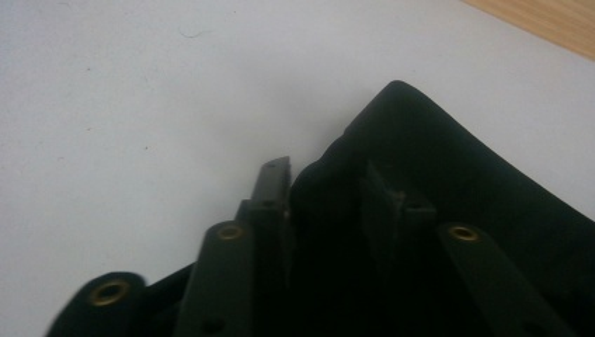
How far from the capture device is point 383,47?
14.7 centimetres

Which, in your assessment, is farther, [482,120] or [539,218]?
[482,120]

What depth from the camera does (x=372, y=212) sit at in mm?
86

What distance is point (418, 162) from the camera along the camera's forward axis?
0.10m

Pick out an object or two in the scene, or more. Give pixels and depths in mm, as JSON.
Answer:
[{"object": "cloth", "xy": [437, 156], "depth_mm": 104}]

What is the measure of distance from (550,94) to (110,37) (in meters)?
0.21

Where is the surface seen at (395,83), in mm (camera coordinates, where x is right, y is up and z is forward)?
(41, 36, 127)

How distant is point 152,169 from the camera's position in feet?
0.38

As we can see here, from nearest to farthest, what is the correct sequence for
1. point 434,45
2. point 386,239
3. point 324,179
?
point 386,239 → point 324,179 → point 434,45

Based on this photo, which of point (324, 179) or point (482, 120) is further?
point (482, 120)

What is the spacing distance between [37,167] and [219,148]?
69 millimetres

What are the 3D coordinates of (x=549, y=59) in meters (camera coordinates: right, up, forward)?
(0.122, 0.053, 0.146)

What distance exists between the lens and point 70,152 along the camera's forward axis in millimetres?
118

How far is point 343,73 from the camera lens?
139mm

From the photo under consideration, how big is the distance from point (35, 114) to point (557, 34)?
0.27 metres

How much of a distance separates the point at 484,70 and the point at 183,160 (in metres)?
0.14

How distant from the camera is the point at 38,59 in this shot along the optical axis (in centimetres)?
13.7

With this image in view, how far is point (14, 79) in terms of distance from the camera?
0.13m
